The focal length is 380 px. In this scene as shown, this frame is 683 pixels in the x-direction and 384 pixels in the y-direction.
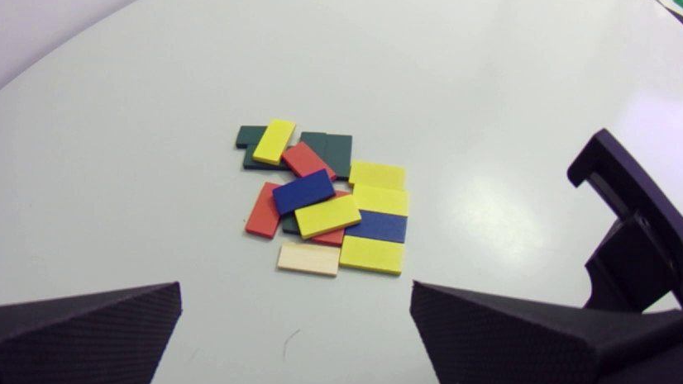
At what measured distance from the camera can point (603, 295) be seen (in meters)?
0.145

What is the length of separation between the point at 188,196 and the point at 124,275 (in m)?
0.094

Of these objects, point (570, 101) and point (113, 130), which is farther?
point (570, 101)

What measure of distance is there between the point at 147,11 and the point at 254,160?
39.1 cm

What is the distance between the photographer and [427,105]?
395 mm

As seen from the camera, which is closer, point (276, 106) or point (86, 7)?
point (276, 106)

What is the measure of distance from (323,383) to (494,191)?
228 millimetres

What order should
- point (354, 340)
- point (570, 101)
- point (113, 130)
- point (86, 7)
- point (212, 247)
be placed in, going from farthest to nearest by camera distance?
point (86, 7), point (570, 101), point (113, 130), point (212, 247), point (354, 340)

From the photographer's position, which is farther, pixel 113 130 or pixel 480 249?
pixel 113 130

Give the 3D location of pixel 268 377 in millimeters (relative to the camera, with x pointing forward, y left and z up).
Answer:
(249, 51, -137)

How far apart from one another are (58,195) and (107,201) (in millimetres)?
72

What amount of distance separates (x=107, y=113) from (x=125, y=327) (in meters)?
0.410

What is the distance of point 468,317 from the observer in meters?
0.083

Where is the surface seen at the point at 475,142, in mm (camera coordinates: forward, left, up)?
(370, -139, 51)

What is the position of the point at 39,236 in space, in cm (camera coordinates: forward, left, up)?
(29.2, 30.7, -4.6)

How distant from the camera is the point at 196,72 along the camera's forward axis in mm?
419

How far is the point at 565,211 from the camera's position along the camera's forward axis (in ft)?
1.078

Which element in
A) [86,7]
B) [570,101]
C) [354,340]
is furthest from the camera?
[86,7]

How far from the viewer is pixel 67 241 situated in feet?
0.960

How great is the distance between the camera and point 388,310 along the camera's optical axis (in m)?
0.281

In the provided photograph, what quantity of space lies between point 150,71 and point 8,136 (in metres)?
0.234

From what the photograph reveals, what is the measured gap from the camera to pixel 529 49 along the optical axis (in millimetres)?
469

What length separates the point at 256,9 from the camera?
1.622 feet
